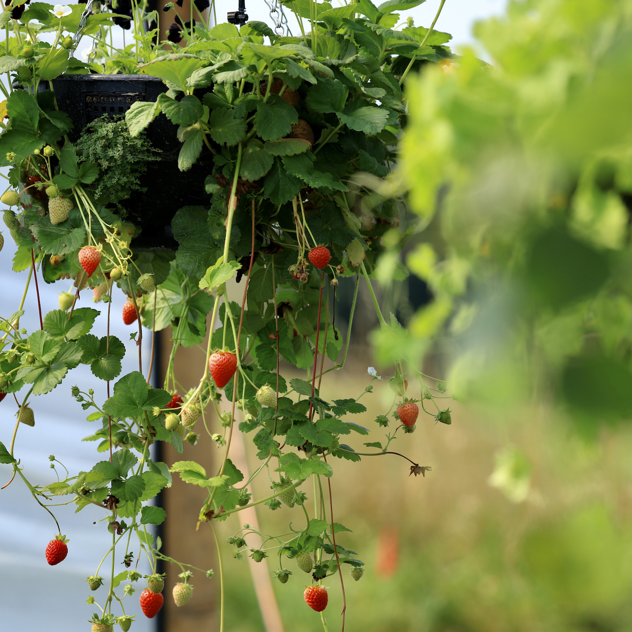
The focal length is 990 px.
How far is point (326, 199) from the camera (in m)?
0.95
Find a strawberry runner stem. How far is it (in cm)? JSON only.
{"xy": [36, 289], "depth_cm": 96.8}
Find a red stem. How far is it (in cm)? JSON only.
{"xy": [108, 381], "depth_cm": 100.0}
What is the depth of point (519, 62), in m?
0.45
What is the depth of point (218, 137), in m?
0.88
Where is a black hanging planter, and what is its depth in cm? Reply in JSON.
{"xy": [161, 137], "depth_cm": 90.7}
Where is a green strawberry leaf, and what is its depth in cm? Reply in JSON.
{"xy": [173, 68], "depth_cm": 84.2}
